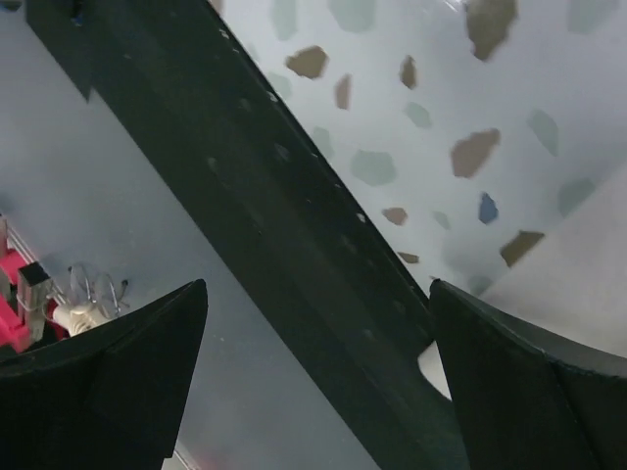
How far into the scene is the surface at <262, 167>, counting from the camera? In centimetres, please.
19 cm
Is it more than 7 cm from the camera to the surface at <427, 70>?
yep
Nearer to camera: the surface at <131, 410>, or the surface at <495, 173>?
the surface at <131, 410>
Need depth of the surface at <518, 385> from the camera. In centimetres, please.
8 cm
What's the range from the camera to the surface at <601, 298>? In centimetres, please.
13 cm
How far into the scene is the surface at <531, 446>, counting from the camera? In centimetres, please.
8 cm
